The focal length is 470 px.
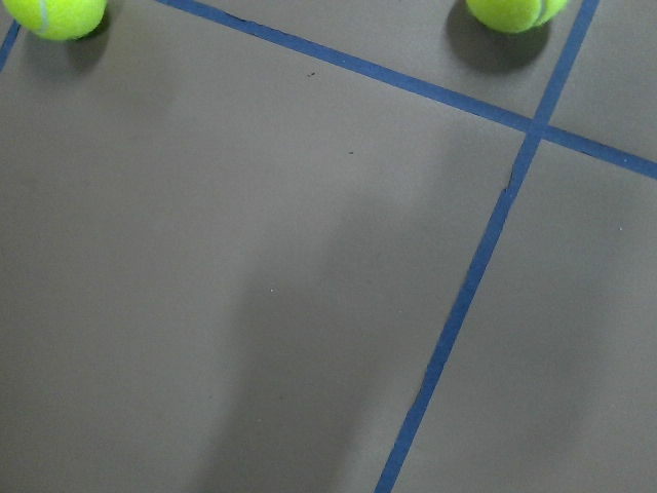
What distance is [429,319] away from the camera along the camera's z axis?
31.6 centimetres

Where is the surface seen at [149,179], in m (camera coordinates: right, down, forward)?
(-0.133, -0.049, 0.351)

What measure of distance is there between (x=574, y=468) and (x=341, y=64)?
309 millimetres

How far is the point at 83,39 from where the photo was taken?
368 millimetres

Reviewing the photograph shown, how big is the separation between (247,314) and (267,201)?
0.081 meters

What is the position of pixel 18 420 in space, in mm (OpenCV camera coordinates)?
(-231, 131, 351)

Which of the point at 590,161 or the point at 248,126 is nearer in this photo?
the point at 590,161

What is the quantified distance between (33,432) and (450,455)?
0.984 ft

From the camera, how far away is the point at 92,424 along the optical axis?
34.3 centimetres

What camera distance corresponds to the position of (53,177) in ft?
1.188

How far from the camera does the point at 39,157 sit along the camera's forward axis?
1.198 feet

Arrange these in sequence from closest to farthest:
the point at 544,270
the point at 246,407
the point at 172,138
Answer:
the point at 544,270, the point at 246,407, the point at 172,138

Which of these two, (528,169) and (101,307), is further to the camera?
(101,307)

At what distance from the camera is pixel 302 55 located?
1.123ft

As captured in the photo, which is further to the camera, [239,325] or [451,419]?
[239,325]

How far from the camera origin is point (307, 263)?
33.0cm

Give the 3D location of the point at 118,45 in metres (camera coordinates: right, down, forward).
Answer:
(-0.162, -0.153, 0.363)

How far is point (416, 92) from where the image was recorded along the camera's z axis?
1.079 feet

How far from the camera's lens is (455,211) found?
31.9 cm

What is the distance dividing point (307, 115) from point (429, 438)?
0.770 ft

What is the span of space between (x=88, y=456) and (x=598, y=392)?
35.2 centimetres

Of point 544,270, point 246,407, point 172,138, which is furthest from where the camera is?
point 172,138

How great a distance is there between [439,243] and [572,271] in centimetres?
8.5
